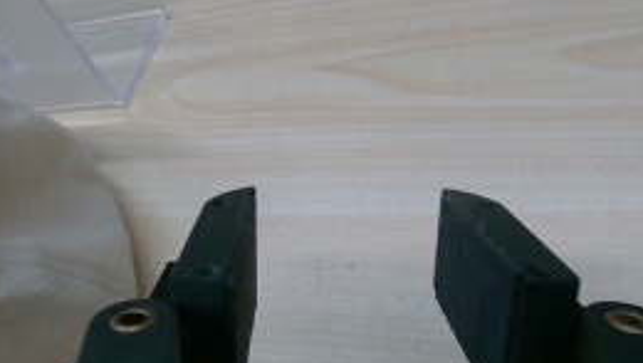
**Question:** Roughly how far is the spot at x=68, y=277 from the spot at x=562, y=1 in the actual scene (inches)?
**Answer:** 7.6 inches

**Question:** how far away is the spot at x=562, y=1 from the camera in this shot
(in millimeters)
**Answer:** 206 millimeters

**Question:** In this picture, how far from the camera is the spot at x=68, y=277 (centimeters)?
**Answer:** 12.6 centimeters

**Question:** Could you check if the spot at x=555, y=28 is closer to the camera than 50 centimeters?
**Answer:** yes

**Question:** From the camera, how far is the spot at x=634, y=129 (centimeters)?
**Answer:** 16.5 centimeters

